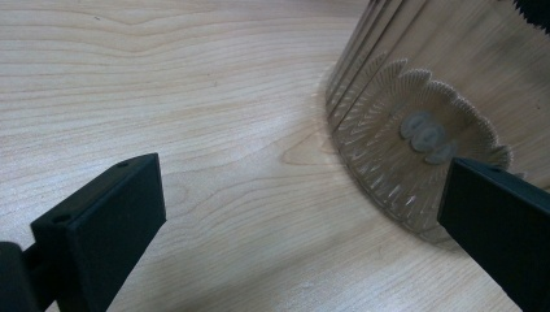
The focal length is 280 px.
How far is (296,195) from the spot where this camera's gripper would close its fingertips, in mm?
39

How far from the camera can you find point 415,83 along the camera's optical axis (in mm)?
127

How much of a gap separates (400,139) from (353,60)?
5.3 centimetres

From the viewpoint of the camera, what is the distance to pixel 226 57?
0.188 metres

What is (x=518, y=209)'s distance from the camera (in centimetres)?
6.4

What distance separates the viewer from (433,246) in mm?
161

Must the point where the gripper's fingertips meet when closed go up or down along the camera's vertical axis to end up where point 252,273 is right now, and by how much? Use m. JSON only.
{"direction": "down", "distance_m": 0.044}

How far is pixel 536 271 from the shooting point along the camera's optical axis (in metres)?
0.061

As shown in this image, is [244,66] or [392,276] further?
[244,66]

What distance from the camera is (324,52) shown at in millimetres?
226

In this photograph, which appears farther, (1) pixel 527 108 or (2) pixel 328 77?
(2) pixel 328 77

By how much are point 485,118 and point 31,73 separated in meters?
0.208

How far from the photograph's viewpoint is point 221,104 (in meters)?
0.166

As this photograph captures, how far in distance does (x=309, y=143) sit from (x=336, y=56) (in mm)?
98

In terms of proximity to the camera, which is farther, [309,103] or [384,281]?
[309,103]

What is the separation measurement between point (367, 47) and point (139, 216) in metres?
0.134

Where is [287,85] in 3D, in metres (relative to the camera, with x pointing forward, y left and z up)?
(0.192, -0.008, 0.048)

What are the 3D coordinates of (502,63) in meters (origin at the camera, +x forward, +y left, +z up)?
(0.102, -0.083, 0.034)

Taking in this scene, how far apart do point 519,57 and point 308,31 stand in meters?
0.163

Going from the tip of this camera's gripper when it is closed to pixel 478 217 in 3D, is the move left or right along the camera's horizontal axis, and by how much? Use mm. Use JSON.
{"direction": "right", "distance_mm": 45}

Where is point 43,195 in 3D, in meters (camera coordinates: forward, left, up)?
(0.113, 0.094, -0.016)

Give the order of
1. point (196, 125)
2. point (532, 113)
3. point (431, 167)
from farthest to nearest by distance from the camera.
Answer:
1. point (196, 125)
2. point (431, 167)
3. point (532, 113)

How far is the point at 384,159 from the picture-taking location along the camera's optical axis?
14.9 cm

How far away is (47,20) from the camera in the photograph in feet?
0.520

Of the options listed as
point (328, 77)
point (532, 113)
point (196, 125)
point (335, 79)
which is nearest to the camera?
point (532, 113)

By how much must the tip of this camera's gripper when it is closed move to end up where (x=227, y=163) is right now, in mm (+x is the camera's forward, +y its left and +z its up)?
(34, 34, 4)

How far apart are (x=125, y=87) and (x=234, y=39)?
0.278ft
